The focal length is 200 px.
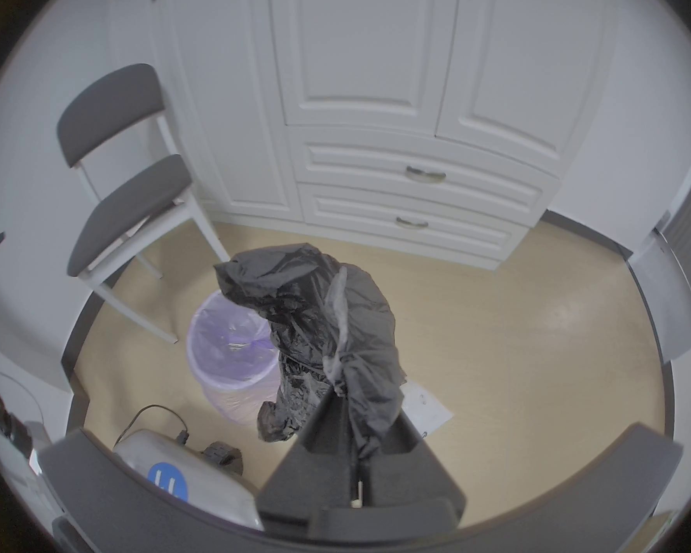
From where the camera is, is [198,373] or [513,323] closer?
[198,373]

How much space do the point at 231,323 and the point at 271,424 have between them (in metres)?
0.40

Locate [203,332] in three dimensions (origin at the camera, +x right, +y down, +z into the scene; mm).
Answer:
(-310, 123, 379)

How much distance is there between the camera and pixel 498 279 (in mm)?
694

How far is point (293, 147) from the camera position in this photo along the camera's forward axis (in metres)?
0.52

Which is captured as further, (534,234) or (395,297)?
(534,234)

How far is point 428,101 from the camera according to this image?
343 millimetres

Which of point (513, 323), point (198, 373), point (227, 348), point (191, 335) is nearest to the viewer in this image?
point (198, 373)

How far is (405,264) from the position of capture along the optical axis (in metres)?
0.75

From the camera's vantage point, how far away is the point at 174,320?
62.4cm

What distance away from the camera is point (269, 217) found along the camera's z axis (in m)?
0.81

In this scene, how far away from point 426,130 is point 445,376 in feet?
2.17

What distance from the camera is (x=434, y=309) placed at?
2.090ft

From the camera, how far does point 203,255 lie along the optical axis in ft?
2.64

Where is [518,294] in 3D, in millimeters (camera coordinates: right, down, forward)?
(693, 76, 649)

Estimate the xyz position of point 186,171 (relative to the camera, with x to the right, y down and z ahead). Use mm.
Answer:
(-383, -246, 372)

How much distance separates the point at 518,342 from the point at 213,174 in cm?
129.8

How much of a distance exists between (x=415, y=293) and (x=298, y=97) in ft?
2.25

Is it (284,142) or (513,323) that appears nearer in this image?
(284,142)

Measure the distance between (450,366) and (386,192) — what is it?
0.56 meters

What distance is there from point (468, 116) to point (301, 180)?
51.5 cm

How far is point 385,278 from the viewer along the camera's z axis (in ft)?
2.34

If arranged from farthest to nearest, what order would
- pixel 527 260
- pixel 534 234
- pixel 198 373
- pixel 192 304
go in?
pixel 534 234, pixel 527 260, pixel 192 304, pixel 198 373
